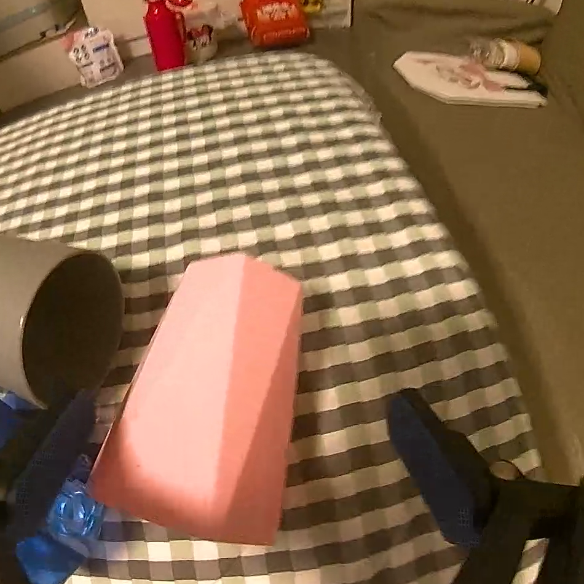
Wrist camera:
If a flashlight at the grey cup at pixel (5, 297) were aimed straight at the pink hexagonal cup at pixel (193, 458), which way across the photo would its beam point, left or right?
[A] right
[B] left
Answer: [A]
Turn this picture upside down. Is the grey cup at pixel (5, 297) then on the right or left of the pink hexagonal cup at pixel (193, 458)?
[A] right
[B] left
Answer: [A]
